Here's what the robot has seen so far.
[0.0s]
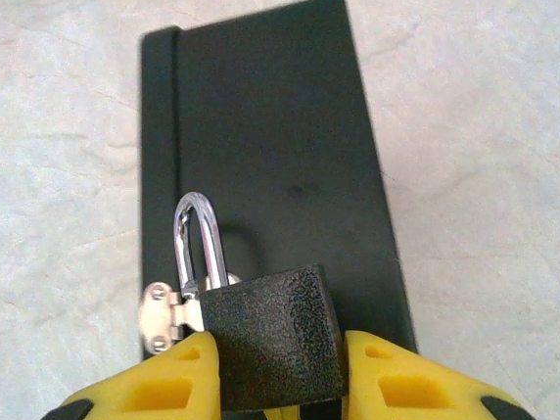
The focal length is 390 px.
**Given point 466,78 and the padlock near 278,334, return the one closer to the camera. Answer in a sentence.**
I'd say the padlock near 278,334.

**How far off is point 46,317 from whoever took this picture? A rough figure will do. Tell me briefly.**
Maybe 34 centimetres.

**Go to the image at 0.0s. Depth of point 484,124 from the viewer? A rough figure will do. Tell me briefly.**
About 30 centimetres.

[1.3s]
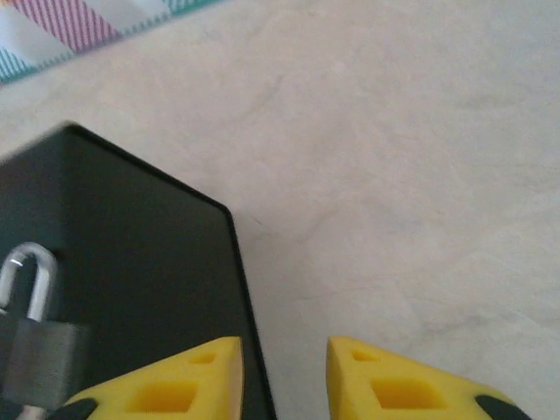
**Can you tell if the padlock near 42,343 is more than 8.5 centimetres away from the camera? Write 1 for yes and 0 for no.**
1

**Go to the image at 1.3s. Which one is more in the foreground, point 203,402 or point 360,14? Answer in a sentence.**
The nearer one is point 203,402.

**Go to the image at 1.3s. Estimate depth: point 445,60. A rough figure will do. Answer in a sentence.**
It's roughly 30 centimetres from the lens.

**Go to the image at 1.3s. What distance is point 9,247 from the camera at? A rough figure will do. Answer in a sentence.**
I'd say 18 centimetres.

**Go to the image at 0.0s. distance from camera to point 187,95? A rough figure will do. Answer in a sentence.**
Point 187,95 sits about 15 centimetres away.

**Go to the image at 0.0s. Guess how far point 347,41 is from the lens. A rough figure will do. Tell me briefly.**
Around 14 centimetres.

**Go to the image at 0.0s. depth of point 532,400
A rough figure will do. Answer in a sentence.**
It's roughly 24 centimetres from the lens.

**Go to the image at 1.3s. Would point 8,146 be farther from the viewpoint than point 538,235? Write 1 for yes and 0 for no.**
1

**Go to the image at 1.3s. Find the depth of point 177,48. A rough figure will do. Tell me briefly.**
Depth: 43 centimetres.

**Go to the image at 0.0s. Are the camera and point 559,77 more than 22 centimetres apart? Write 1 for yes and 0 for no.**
1

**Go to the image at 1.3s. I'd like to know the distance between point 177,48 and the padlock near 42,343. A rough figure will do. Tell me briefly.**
Approximately 37 centimetres.

